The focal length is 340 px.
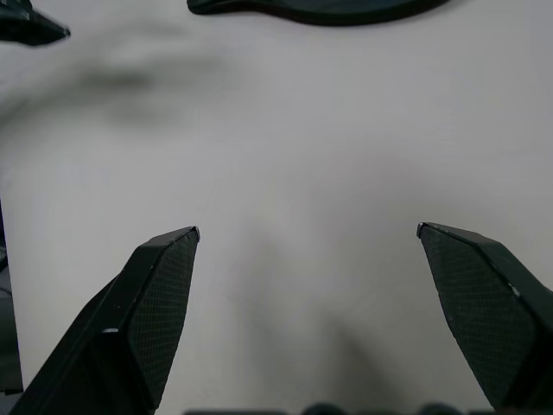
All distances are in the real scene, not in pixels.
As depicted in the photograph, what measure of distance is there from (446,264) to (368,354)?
2.45 inches

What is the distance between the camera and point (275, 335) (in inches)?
5.71

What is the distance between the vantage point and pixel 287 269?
16.2cm

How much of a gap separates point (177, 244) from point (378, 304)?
0.312ft

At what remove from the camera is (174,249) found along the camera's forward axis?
0.083m

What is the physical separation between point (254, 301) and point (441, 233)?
3.54 inches

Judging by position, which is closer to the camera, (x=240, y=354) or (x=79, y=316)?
(x=79, y=316)

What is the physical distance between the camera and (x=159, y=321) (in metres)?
0.071

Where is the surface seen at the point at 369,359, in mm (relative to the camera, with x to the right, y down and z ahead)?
(38, 59, 132)

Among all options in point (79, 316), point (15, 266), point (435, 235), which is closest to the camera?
point (79, 316)

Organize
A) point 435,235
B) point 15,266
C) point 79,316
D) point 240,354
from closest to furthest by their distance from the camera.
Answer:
1. point 79,316
2. point 435,235
3. point 240,354
4. point 15,266

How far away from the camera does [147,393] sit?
6.6 cm

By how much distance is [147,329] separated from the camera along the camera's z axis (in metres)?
0.066

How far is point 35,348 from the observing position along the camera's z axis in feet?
0.546

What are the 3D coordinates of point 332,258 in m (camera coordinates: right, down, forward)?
(0.028, 0.024, 0.161)

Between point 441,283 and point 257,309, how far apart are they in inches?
3.31

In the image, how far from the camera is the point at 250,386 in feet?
0.435

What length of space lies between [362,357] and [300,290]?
0.038m

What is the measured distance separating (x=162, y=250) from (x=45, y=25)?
8.94 inches

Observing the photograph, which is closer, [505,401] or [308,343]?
[505,401]

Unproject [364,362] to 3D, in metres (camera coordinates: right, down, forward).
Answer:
(0.036, 0.060, 0.131)

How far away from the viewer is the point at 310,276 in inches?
6.23

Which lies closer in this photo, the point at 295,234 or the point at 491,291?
the point at 491,291
